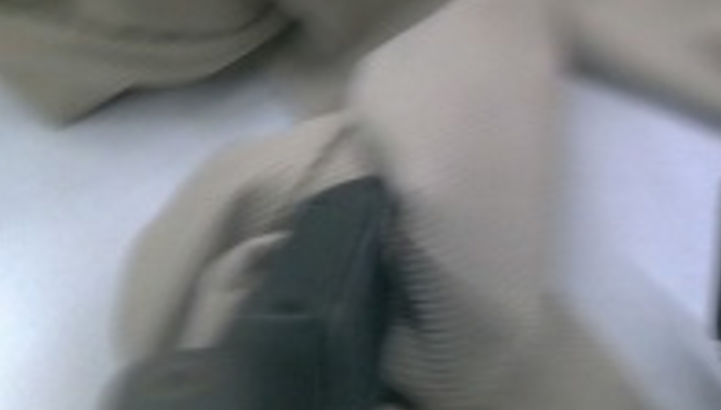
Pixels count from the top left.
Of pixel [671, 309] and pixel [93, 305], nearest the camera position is pixel [671, 309].
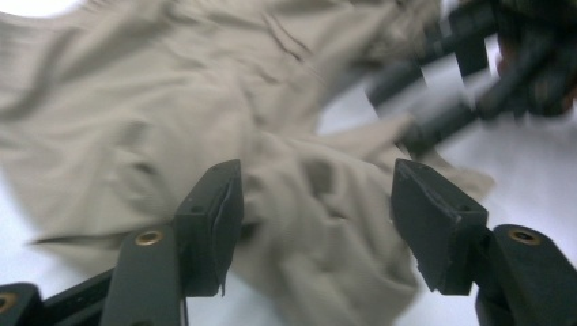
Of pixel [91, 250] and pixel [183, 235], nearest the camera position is pixel [183, 235].
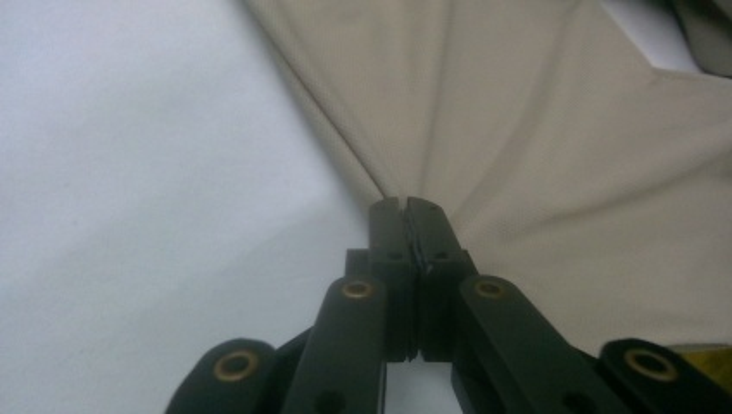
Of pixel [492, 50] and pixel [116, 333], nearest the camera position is pixel [116, 333].
